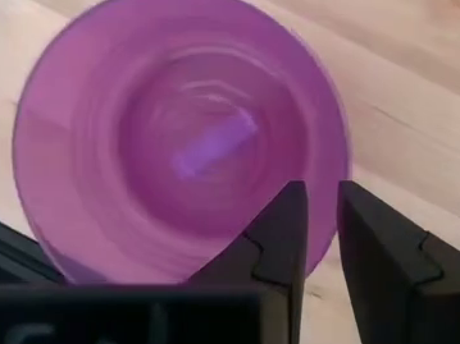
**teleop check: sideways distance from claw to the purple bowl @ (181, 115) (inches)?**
Looks like 2.0 inches to the left.

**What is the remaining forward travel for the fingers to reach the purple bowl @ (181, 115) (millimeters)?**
That'd be 51 millimeters.

